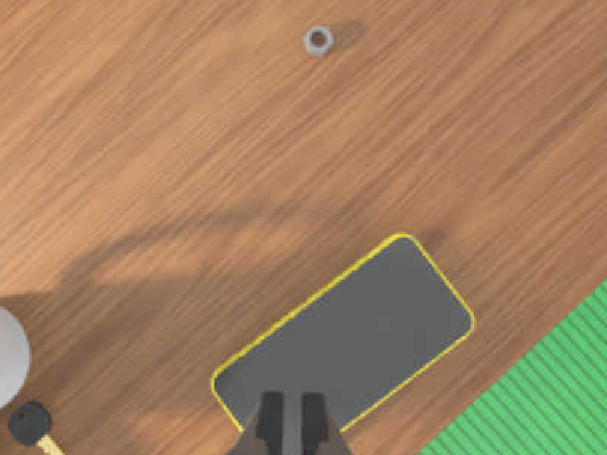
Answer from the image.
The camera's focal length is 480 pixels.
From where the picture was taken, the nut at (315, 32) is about 0.296 meters away.
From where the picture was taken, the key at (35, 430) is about 0.304 meters away.
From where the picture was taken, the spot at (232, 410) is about 0.302 meters away.
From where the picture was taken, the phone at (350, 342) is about 0.302 meters away.
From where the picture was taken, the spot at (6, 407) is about 0.306 meters away.
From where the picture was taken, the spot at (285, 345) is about 0.301 meters away.
